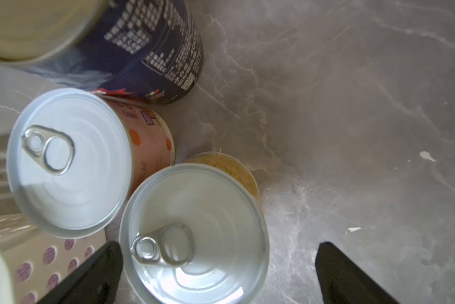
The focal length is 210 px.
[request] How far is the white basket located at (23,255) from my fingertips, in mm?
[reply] 98 mm
